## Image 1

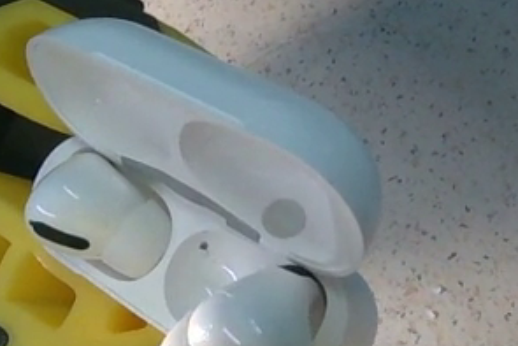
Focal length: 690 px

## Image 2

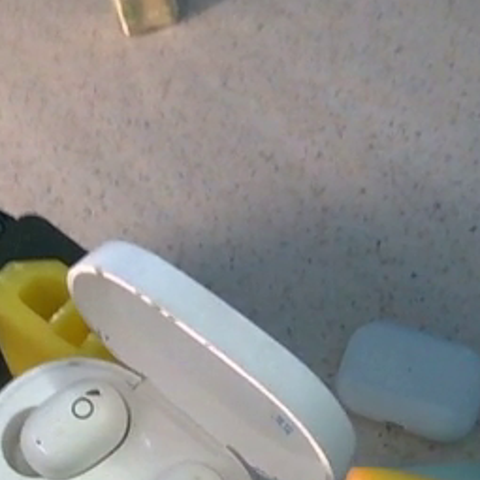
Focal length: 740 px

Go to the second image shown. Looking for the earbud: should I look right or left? Left
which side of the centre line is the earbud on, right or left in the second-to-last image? Left
